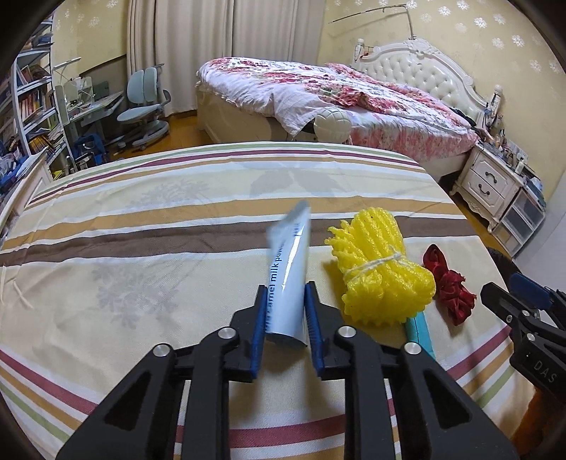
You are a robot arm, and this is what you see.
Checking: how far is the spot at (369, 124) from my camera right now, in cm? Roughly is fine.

54

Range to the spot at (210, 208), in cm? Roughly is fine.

19

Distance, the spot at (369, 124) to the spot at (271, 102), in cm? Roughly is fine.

29

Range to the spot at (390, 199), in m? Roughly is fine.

0.22

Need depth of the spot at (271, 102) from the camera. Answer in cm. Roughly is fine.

53

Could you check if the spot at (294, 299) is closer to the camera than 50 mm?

no

